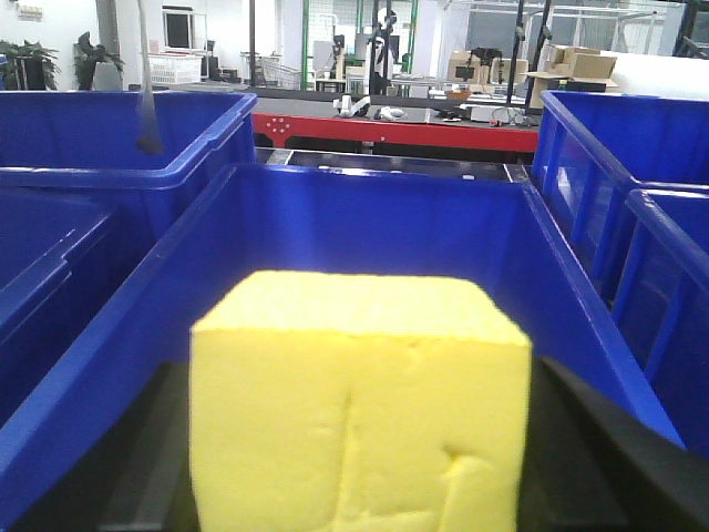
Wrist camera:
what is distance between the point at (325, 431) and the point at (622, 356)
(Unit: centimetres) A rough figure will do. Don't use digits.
thirty-three centimetres
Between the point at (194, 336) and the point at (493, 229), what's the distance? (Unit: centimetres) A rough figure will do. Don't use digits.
fifty-nine centimetres
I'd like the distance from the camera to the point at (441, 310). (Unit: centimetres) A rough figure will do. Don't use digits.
nine centimetres
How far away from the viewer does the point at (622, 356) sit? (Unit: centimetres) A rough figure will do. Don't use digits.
thirty-six centimetres
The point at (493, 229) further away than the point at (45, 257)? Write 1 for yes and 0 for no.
1
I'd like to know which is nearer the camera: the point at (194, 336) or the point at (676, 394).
the point at (194, 336)
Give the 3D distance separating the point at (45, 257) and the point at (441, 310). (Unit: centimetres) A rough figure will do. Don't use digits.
forty-three centimetres
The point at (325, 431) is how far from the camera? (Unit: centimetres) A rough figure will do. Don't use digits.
eight centimetres
